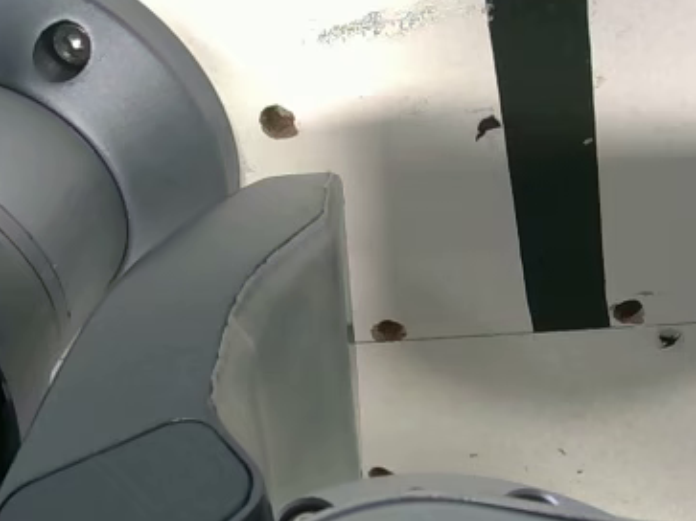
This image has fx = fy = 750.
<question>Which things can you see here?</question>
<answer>Grey gripper parts, a bolt, a pale holed surface, a dark strip</answer>
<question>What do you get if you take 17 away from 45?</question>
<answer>Taking 17 away from 45 leaves 28.</answer>
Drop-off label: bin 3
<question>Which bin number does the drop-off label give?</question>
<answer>Bin 3</answer>
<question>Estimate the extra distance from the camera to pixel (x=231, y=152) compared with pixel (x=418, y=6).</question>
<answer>1.0 inches</answer>
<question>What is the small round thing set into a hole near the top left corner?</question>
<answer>It is a metal screw or bolt head recessed in a grey part.</answer>
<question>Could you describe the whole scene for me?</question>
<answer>Grey mechanical parts of a robot or gripper fill the left side and bottom edge of the view. Behind them is a pale, worn surface with several brownish holes, dark marks and a thin seam. A dark strip runs down from the top edge on the right side.</answer>
